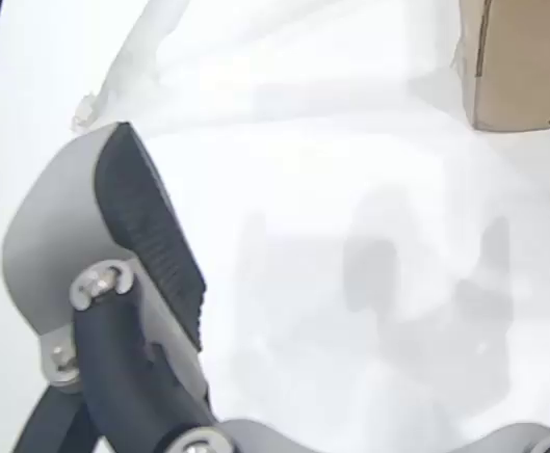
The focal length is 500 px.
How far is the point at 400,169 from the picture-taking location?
0.23m

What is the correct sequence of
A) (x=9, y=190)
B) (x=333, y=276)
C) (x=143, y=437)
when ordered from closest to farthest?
1. (x=143, y=437)
2. (x=333, y=276)
3. (x=9, y=190)

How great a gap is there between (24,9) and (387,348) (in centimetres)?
31.2

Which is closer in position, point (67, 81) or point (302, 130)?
point (302, 130)

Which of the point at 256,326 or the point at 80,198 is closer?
the point at 80,198

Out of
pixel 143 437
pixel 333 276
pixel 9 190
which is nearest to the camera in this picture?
pixel 143 437

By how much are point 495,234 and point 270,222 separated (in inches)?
4.14

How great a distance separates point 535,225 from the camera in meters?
0.21

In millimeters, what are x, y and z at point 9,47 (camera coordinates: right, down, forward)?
(-168, -114, 332)

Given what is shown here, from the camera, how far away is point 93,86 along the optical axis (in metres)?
0.30

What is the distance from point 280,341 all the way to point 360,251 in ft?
0.17

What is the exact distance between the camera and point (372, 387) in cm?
21.6

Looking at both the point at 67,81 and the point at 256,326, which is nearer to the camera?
the point at 256,326

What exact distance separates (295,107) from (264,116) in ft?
0.06

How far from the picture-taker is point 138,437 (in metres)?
0.07

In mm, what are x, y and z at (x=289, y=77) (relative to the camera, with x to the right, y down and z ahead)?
(7, -80, 263)

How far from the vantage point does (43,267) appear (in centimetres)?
9.0

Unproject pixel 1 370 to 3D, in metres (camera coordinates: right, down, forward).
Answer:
(-0.129, 0.067, 0.275)

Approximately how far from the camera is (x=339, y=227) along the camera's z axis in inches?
9.28

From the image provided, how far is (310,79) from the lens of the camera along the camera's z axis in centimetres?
25.9

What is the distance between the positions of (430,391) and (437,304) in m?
0.03

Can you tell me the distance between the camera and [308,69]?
26.1 cm

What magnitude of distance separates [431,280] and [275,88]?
12.9 centimetres
